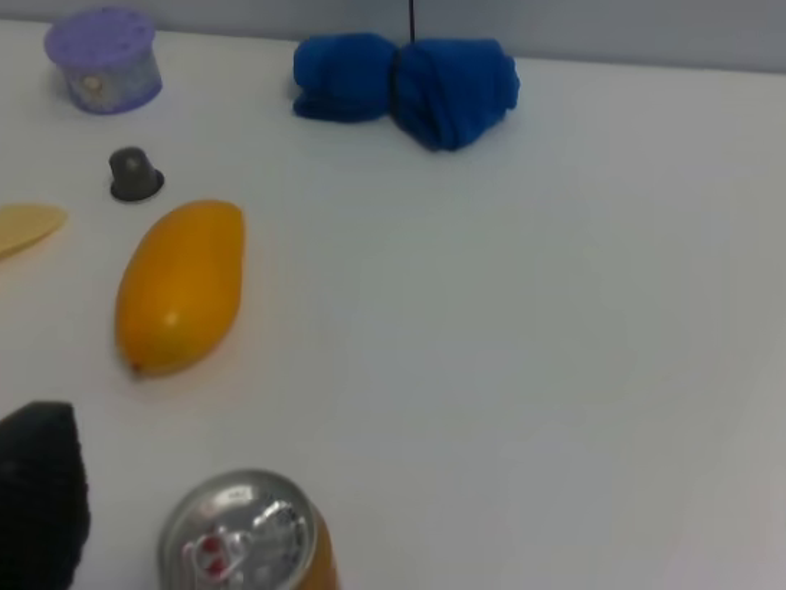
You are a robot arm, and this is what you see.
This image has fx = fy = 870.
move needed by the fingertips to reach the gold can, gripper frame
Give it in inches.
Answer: left 2.5 inches, then down 6.0 inches, then forward 6.3 inches
